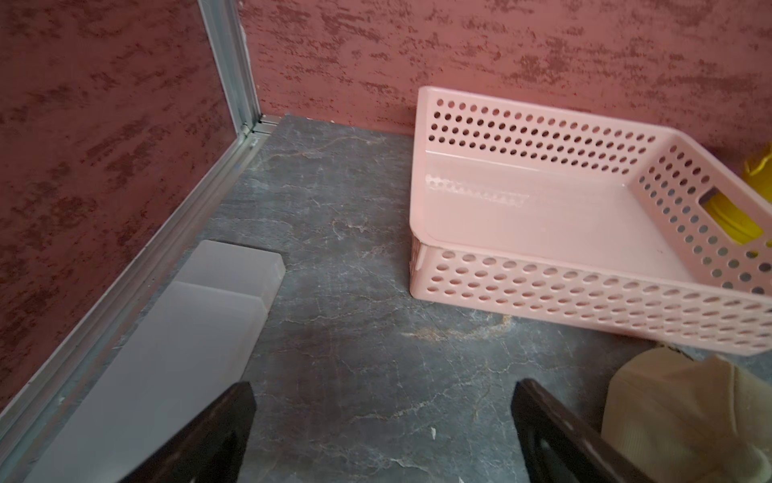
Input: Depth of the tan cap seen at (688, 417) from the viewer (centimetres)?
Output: 14.2 centimeters
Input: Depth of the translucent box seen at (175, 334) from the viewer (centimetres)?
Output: 18.2 centimeters
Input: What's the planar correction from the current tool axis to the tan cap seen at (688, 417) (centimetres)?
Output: right by 16.0 centimeters, then down by 5.4 centimeters
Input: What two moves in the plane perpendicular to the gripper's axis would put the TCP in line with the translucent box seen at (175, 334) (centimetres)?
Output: left by 13.9 centimeters, then down by 4.7 centimeters
